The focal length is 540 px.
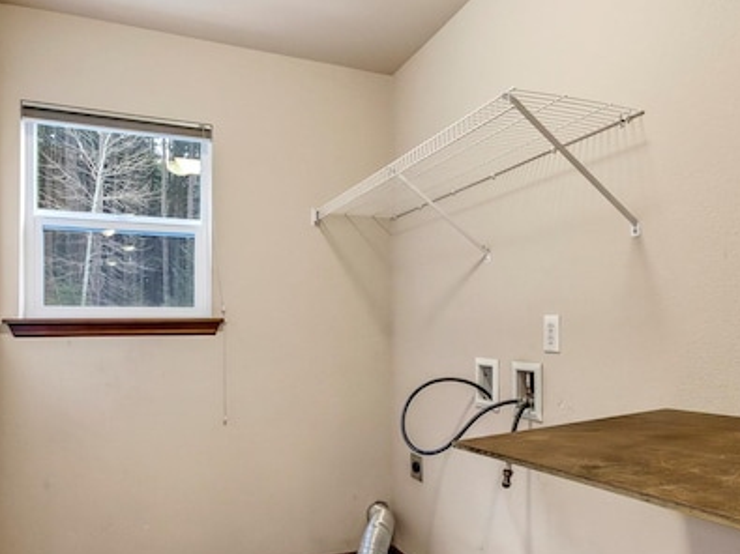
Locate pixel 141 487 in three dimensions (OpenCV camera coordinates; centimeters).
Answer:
(-96, 89, 223)

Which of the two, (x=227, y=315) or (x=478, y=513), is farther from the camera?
(x=227, y=315)

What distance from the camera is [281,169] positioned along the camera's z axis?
8.37 feet

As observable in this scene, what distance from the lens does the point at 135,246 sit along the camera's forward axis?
235 cm

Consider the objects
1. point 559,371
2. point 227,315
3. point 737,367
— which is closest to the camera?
point 737,367

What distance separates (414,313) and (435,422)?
502mm

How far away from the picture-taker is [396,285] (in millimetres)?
2666

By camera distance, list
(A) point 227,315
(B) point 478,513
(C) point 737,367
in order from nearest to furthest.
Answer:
1. (C) point 737,367
2. (B) point 478,513
3. (A) point 227,315

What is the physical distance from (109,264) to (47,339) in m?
0.38

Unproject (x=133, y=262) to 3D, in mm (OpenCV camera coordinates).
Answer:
(-1013, -54, 2334)

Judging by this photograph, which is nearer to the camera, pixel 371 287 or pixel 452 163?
pixel 452 163

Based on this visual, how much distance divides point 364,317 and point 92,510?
1422mm

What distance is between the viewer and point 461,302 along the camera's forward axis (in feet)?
6.96

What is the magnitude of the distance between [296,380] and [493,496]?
1.04 meters

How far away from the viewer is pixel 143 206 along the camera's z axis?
2.37 m

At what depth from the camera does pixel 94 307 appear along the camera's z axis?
226 centimetres

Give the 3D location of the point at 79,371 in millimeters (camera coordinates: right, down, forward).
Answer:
(-1176, 389, 2178)

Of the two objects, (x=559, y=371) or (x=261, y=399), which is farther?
(x=261, y=399)

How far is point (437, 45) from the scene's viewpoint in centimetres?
238

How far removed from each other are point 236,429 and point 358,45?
5.94 feet

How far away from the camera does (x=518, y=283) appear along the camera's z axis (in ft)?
5.96

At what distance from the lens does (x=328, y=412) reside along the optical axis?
2.56m

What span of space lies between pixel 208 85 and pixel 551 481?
213 centimetres
